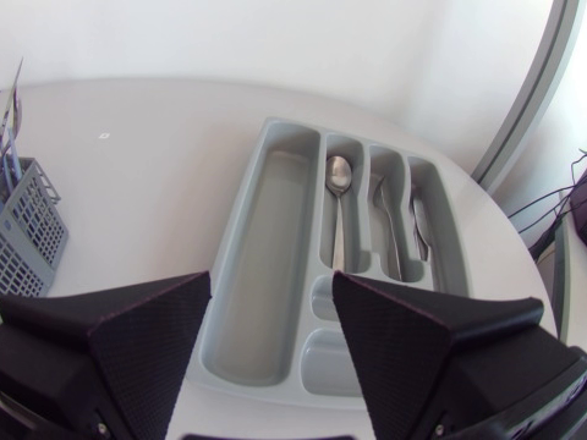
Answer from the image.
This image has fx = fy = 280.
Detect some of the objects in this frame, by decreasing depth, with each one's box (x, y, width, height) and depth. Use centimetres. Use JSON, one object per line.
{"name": "metal spoon", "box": [325, 156, 27, 115], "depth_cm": 39.3}
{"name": "metal spoon", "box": [373, 178, 29, 102], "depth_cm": 38.3}
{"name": "gray cutlery tray", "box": [187, 119, 281, 289], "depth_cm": 24.7}

